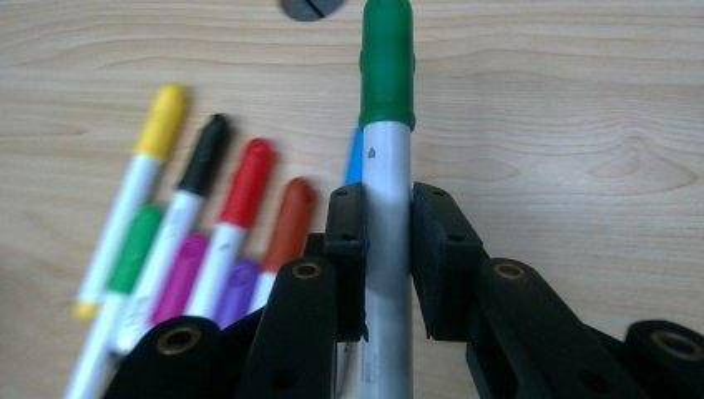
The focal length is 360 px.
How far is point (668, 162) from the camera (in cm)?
14.9
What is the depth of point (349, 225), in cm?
8.4
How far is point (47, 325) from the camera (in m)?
0.202
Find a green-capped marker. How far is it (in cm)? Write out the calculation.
Location: (387, 62)
Endpoints: (361, 65), (414, 65)
Span in pixels = 414 - 361 = 53 px
Real span ≈ 1.7 cm
Distance from the camera = focal length × real span / span in pixels = 360 × 1.7 / 53 = 11.5 cm
